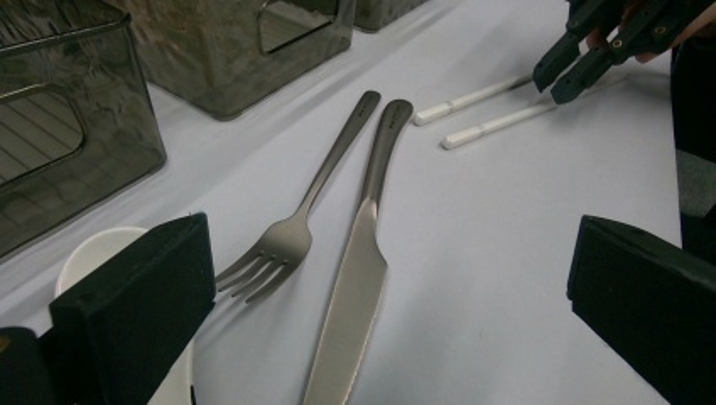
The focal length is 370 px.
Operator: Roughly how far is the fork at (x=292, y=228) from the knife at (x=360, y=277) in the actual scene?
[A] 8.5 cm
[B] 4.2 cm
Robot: [B] 4.2 cm
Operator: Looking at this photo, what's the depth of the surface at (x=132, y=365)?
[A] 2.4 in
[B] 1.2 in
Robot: [A] 2.4 in
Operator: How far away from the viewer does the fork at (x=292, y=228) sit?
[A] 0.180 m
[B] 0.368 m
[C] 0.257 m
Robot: [A] 0.180 m
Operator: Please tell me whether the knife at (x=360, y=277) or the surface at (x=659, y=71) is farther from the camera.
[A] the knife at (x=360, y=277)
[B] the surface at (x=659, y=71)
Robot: [B] the surface at (x=659, y=71)
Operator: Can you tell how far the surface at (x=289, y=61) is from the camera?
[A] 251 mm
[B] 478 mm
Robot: [A] 251 mm
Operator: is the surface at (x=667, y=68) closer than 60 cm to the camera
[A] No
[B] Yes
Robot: [B] Yes
